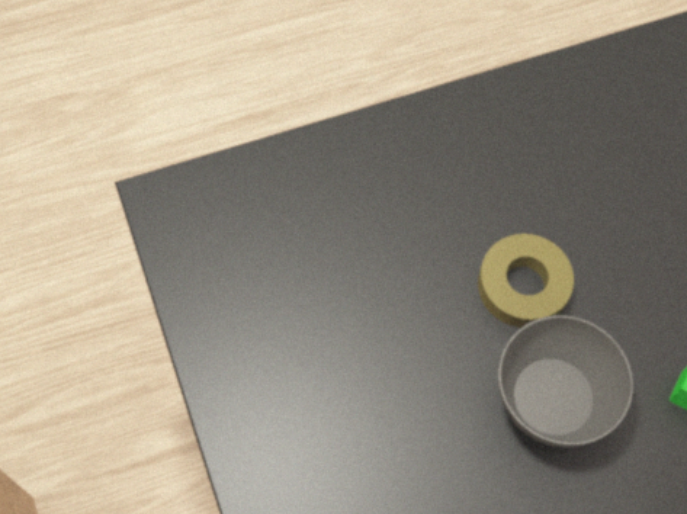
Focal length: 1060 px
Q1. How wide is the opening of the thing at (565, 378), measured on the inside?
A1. About 90 mm.

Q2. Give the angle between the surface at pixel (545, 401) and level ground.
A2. About 0 deg.

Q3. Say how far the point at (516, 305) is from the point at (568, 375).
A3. About 63 mm.

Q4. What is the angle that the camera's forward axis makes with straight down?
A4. About 25 deg.

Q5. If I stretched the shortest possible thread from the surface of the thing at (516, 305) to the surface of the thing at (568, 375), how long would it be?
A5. About 14 mm.

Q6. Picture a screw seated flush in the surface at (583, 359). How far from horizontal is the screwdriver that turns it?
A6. About 33 deg.

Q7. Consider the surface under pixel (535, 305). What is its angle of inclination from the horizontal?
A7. About 0 deg.

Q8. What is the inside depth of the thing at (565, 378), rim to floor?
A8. About 42 mm.

